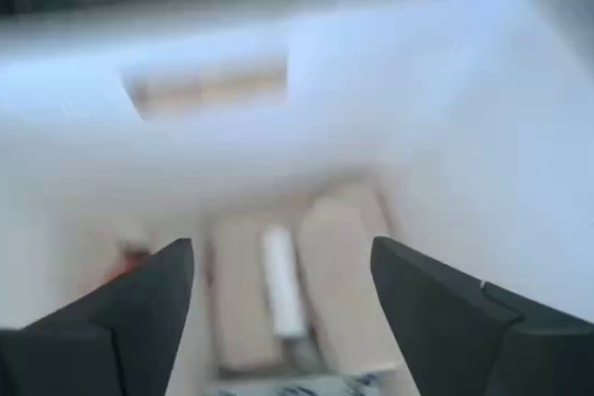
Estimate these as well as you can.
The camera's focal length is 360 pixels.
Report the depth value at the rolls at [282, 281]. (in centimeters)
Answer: 25.8
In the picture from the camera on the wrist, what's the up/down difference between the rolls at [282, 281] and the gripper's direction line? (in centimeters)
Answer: down 9.3
